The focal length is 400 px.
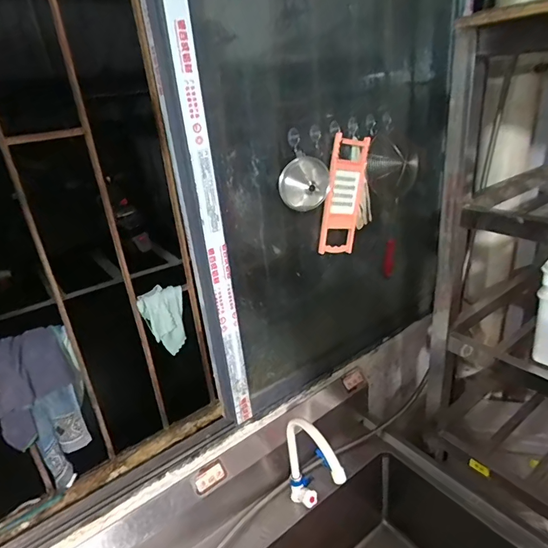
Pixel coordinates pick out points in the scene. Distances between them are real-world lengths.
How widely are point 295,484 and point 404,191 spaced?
765 millimetres

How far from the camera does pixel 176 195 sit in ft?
2.617

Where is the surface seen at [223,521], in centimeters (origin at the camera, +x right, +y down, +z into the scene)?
(-12.0, 58.2, 95.1)

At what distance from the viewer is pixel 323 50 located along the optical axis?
96.3 centimetres

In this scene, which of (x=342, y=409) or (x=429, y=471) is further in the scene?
(x=342, y=409)

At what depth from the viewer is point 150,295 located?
33.20 inches

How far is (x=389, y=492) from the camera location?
45.62 inches

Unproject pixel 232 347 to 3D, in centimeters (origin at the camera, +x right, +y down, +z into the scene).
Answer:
(-9.0, 16.0, 87.9)

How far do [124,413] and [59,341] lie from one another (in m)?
0.280

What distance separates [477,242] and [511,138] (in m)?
0.272

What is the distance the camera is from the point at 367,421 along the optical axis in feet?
3.750

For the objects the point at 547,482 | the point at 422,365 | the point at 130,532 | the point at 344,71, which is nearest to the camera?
the point at 130,532

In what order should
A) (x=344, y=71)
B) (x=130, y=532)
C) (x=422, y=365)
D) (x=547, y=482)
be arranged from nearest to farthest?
(x=130, y=532) → (x=344, y=71) → (x=547, y=482) → (x=422, y=365)

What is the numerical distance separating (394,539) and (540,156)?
112.6 cm

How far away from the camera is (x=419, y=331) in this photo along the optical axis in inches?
50.45

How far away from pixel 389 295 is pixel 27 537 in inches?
40.17

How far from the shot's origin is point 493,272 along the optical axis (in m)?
1.142

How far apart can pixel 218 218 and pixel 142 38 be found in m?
0.335

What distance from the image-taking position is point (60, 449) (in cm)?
78.1

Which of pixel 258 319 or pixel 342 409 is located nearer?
pixel 258 319

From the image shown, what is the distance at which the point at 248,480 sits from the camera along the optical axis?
0.995 metres

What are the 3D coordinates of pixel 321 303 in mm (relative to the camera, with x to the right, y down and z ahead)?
(121, 75, 1045)

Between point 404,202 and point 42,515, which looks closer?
point 42,515
